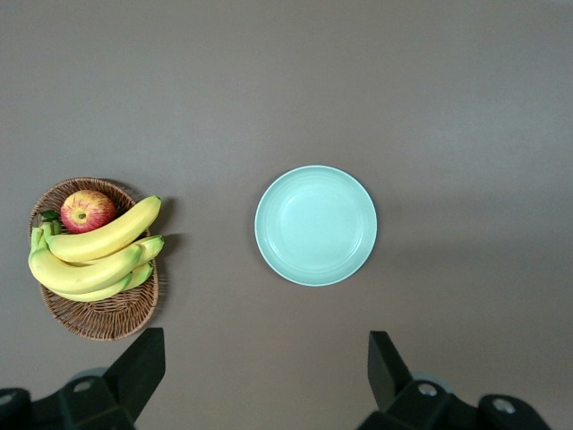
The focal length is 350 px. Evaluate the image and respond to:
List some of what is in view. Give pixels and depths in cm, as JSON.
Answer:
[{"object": "plate", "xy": [315, 226], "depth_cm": 58.3}]

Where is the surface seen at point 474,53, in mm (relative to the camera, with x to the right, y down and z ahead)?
(292, -262, 544)

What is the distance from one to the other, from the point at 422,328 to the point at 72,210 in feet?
1.976

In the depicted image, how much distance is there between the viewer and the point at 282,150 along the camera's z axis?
573mm

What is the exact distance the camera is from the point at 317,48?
1.805 ft

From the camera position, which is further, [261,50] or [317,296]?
[317,296]

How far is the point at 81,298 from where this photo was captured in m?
0.529

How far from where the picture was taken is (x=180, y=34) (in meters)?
0.553

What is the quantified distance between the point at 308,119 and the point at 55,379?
2.163ft

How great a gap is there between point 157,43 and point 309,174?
0.324 m

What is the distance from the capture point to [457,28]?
54.0cm

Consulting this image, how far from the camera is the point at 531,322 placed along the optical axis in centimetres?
59.7

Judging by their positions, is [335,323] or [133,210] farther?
[335,323]

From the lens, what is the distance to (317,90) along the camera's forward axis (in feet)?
1.833

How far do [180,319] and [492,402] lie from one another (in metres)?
0.591

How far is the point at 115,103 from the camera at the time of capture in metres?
0.570

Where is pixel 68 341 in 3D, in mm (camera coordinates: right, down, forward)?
(-404, 225, 629)
